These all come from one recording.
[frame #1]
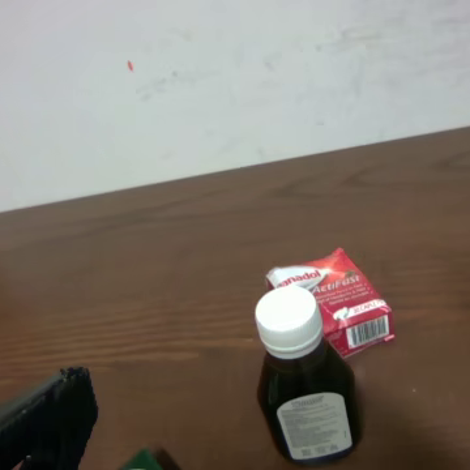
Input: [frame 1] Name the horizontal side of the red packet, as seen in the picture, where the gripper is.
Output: Left.
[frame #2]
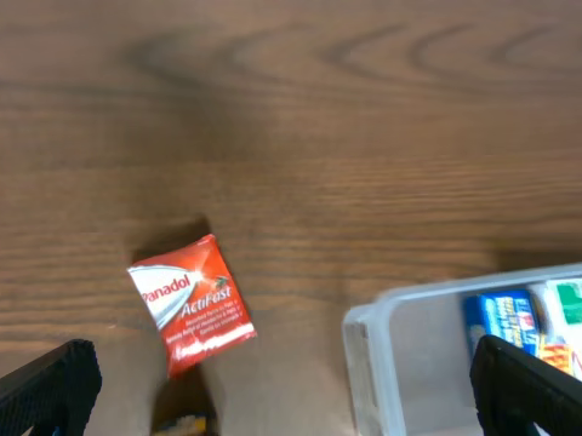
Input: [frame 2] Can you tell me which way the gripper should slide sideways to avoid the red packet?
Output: Right.
